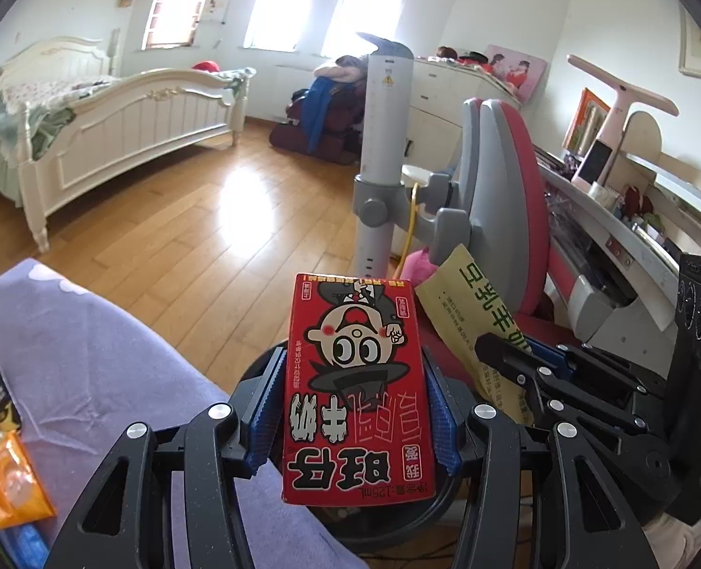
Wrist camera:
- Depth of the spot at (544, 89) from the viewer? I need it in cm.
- 143 cm
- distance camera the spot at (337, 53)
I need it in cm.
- 234 cm
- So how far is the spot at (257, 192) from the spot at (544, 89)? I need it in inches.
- 87 in
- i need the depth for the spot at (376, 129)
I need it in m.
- 0.45 m
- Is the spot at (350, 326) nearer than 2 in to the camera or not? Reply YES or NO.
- NO
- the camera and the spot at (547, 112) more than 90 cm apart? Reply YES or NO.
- YES
